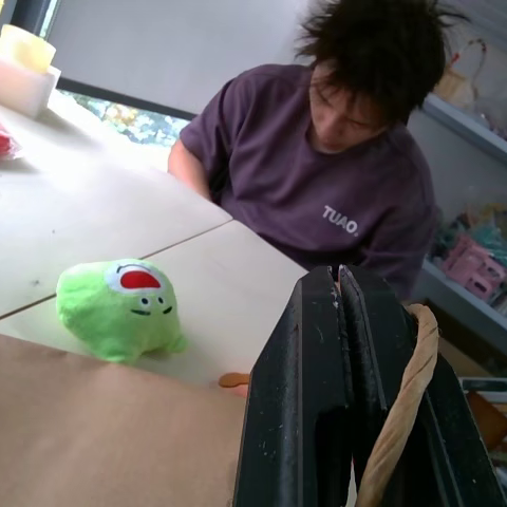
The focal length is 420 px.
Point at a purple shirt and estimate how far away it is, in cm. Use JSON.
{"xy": [355, 206], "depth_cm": 82.8}
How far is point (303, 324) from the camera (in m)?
0.068
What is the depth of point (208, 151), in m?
0.902
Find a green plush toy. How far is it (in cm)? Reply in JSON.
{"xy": [116, 305], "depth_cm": 27.7}
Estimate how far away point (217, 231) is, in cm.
58.6
